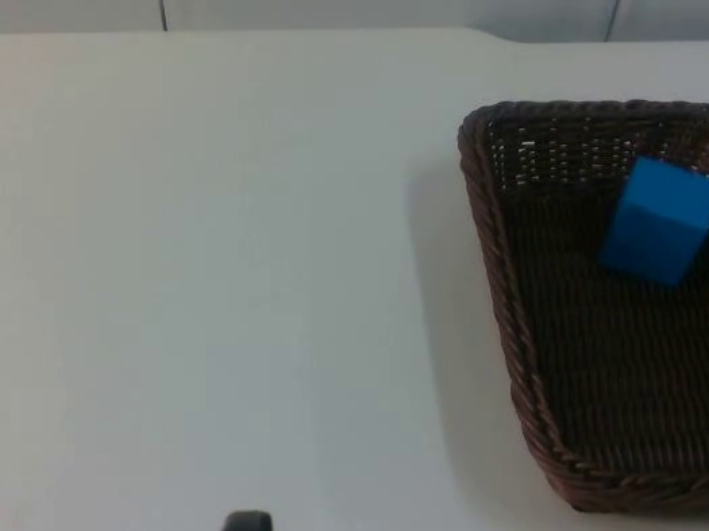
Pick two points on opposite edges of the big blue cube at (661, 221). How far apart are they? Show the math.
Real size ≈ 7.0 cm
Edges: (642, 278), (680, 167)
Size in the image = √((680 − 642)² + (278 − 167)²) = 117 px
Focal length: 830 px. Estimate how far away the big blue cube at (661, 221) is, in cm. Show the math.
Depth = focal length × real size ÷ size in the image = 830 × 7.0 ÷ 117 = 49.7 cm
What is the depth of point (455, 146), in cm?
63.5
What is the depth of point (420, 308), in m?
0.527
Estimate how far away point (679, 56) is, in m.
0.716
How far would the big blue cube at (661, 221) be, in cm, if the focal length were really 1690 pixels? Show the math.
Depth = focal length × real size ÷ size in the image = 1690 × 7.0 ÷ 117 = 101.1 cm
